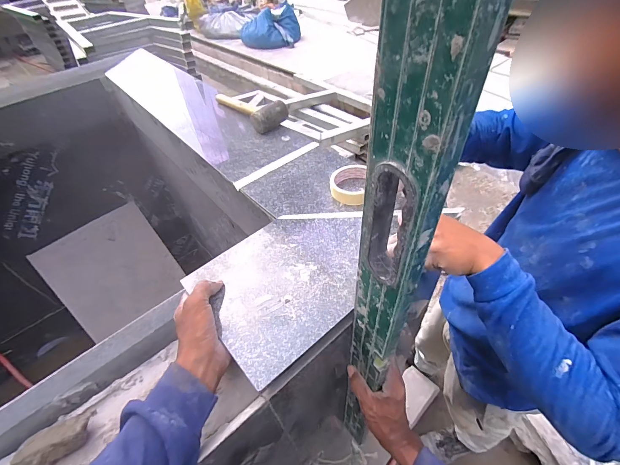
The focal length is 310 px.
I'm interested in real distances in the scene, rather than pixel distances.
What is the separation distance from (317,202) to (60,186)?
48.02 inches

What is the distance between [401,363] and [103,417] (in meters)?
1.235

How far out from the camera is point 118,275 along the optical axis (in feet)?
4.649

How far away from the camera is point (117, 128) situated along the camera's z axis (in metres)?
1.258

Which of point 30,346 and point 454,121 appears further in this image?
point 30,346

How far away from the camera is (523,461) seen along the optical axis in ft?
3.753

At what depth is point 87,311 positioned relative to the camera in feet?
4.458

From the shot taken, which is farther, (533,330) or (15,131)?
(15,131)

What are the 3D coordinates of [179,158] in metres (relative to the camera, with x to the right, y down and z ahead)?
(-0.366, -0.206, 0.864)

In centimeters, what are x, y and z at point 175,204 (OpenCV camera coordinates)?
(-69.4, -14.7, 159.2)

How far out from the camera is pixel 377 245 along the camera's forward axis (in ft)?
0.921

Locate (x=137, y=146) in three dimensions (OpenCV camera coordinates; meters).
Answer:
(-0.753, -0.377, 1.350)

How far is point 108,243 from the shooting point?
4.546ft

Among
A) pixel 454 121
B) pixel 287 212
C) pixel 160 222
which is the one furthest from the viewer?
pixel 160 222

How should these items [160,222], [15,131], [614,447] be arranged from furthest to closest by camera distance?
[160,222] > [15,131] > [614,447]

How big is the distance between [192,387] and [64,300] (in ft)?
4.392

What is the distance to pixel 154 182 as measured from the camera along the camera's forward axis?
147.7 cm

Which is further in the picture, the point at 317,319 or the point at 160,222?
the point at 160,222

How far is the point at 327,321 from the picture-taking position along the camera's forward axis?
374 millimetres

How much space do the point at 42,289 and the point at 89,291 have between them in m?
0.208

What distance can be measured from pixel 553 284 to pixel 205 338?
47.1cm

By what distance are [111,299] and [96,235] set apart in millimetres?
297

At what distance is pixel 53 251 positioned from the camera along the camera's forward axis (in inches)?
50.44
